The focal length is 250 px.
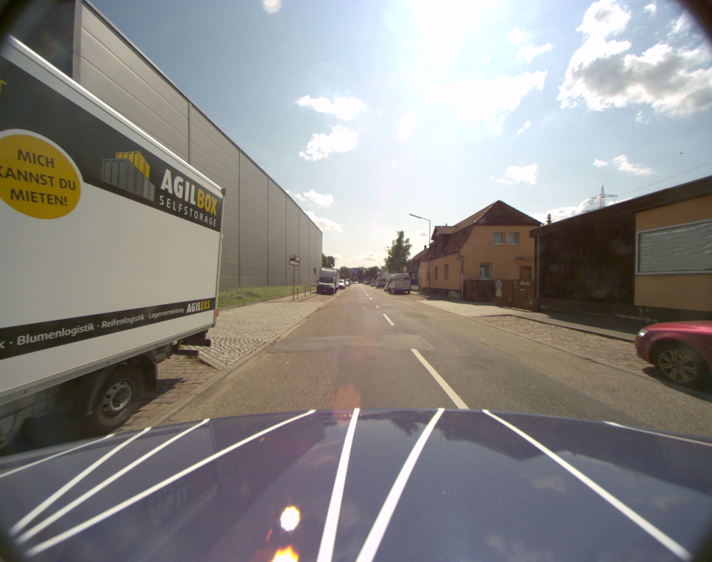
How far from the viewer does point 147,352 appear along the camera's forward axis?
9.65ft

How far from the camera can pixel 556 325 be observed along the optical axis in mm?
8498

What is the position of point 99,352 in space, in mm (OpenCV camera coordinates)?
(-2430, 643, 2354)

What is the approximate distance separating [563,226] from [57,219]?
14092mm

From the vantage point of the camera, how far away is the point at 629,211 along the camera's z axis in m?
8.06

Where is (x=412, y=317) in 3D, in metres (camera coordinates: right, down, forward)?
(2.37, 1.42, 10.72)

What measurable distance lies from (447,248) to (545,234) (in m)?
12.1

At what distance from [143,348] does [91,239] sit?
52.2 inches

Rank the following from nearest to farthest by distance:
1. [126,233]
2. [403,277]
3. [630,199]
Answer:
[126,233]
[630,199]
[403,277]

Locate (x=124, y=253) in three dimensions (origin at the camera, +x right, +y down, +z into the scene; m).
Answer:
(-2.36, -0.31, 2.53)

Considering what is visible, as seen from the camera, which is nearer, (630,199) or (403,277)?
(630,199)

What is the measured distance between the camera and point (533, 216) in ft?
67.5

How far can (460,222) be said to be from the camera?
2754cm

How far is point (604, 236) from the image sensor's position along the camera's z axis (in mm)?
8977

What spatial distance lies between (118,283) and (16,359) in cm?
93

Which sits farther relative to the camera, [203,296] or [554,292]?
[554,292]

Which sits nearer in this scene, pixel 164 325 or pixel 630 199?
pixel 164 325

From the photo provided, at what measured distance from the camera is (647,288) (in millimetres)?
7621

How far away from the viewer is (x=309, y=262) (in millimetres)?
37936

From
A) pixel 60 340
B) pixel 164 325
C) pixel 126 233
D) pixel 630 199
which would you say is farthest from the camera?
pixel 630 199

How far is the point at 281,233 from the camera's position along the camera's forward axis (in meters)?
26.5

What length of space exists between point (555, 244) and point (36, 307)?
14671 millimetres

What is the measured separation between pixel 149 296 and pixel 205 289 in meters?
1.16
